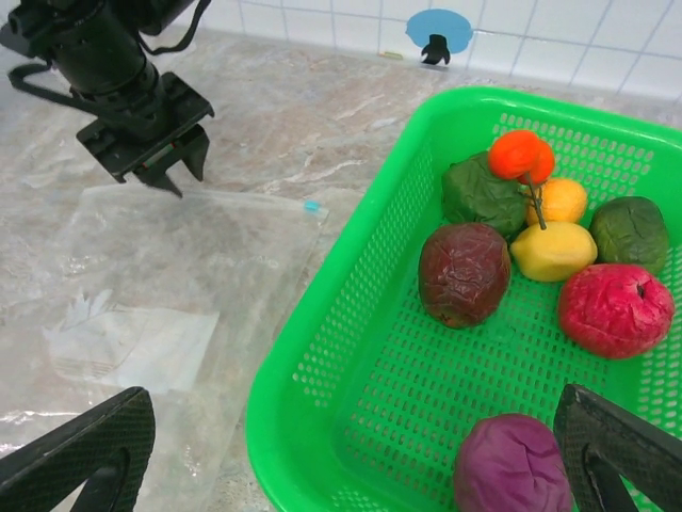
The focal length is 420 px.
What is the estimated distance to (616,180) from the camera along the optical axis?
0.372m

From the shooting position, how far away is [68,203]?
458 mm

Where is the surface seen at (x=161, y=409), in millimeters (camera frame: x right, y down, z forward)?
(-146, 121, 329)

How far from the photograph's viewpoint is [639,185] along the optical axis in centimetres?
36.5

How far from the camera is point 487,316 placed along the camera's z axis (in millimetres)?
317

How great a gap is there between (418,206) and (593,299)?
0.162 metres

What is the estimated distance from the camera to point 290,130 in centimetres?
50.7

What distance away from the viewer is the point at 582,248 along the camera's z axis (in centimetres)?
33.9

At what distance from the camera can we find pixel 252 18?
642 mm

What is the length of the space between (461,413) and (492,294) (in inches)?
3.65

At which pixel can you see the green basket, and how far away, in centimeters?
[321, 353], 28.2 centimeters

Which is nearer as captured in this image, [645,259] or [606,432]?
[606,432]

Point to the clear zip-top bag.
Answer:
[182,300]

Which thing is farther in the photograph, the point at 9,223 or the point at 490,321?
the point at 9,223

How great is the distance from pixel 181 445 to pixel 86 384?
10.2 centimetres

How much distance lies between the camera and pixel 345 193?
0.446m

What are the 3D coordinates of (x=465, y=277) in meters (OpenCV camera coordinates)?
(0.087, 0.015, 0.302)

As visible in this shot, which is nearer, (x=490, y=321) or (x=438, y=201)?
(x=490, y=321)

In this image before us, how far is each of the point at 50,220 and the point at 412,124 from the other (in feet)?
1.290
